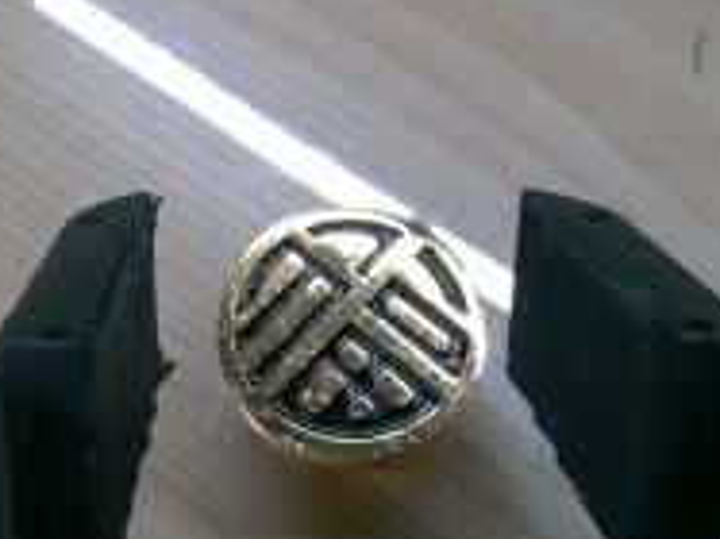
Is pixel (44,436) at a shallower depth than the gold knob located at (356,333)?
yep
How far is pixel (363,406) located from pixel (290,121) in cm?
7.2 cm
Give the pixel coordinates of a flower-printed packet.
not in the image
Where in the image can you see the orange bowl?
orange bowl not found
